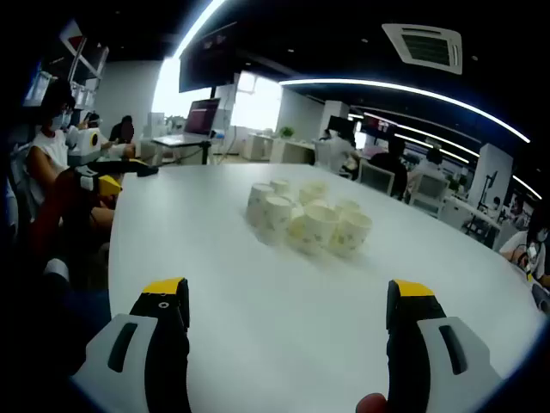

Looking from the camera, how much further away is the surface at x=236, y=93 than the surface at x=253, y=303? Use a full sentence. The additional distance from the camera to the surface at x=236, y=93, beyond the surface at x=253, y=303, is 12.8 feet.
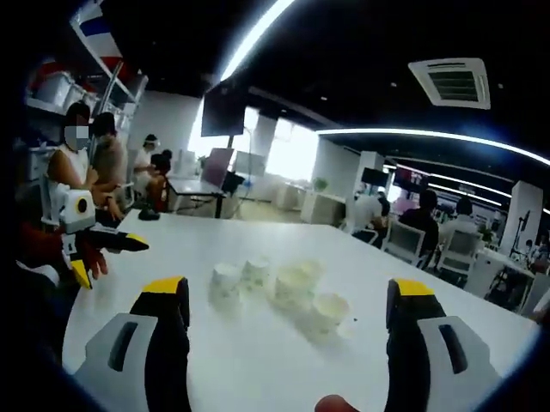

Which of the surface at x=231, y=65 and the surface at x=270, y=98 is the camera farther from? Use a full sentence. Comparing how far the surface at x=231, y=65 and the surface at x=270, y=98 are from the camera, the farther is the surface at x=270, y=98.
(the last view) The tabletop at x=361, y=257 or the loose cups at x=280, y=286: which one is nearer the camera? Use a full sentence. Between the tabletop at x=361, y=257 and the loose cups at x=280, y=286, the one more in the foreground is the loose cups.
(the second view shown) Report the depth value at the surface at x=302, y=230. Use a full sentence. The depth of the surface at x=302, y=230 is 3.2 feet.
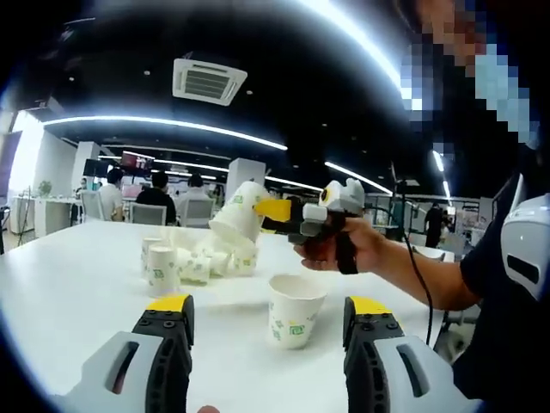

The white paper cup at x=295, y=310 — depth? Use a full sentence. The white paper cup at x=295, y=310 appears at a camera distance of 0.6 feet.
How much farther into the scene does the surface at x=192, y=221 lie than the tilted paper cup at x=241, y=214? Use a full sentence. Relative to the camera, the surface at x=192, y=221 is deeper than the tilted paper cup at x=241, y=214 by 6.8 feet.
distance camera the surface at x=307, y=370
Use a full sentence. By my estimate, the surface at x=307, y=370 is 0.5 feet from the camera.
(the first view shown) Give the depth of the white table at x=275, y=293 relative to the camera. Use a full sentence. The distance from the camera to the white table at x=275, y=293 is 0.8 feet.
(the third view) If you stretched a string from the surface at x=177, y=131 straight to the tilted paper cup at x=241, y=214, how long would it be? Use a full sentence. The 3D distance between the surface at x=177, y=131 and the tilted paper cup at x=241, y=214 comes to 15.4 feet.
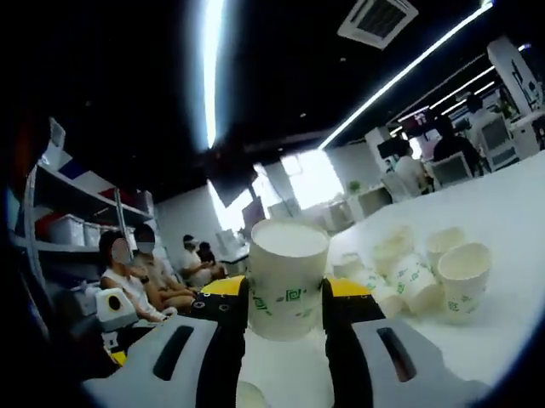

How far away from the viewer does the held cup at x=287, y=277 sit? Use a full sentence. Along the camera's viewing axis, the held cup at x=287, y=277 is 0.3 feet out.
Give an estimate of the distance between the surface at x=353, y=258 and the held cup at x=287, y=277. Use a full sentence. The real-world distance between the surface at x=353, y=258 and the held cup at x=287, y=277 is approximately 0.8 feet.
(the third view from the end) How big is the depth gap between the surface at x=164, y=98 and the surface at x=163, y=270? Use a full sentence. Relative to the camera, the surface at x=164, y=98 is deeper than the surface at x=163, y=270 by 10.0 feet.
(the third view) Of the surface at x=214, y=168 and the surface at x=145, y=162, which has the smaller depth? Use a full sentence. The surface at x=214, y=168 and the surface at x=145, y=162 differ in depth, and the closer of them is the surface at x=145, y=162.
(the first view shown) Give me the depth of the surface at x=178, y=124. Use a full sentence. The camera depth at the surface at x=178, y=124 is 6.4 feet.
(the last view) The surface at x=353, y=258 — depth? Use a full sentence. By my estimate, the surface at x=353, y=258 is 1.0 feet from the camera.
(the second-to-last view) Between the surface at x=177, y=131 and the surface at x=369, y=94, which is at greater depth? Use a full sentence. Comparing how far the surface at x=177, y=131 and the surface at x=369, y=94 are from the camera, the farther is the surface at x=177, y=131.
